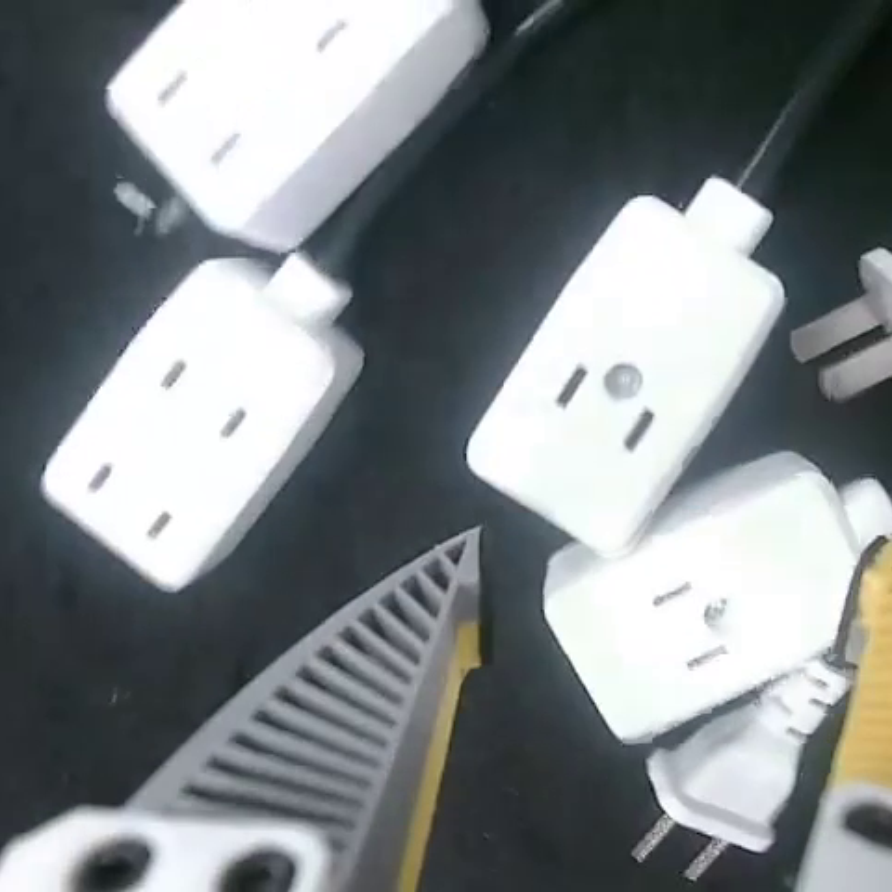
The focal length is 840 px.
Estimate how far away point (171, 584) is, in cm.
13.4
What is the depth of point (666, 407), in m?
0.120
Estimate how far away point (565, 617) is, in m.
0.128
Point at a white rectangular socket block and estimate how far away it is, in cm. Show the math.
Pixel: (731, 593)
Endpoints: (570, 661), (891, 509)
Size in the image = √((891 − 570)² + (661 − 509)²) = 355 px
True size ≈ 5.3 cm
Distance from the camera = focal length × true size / size in the image = 840 × 5.3 / 355 = 12.5 cm
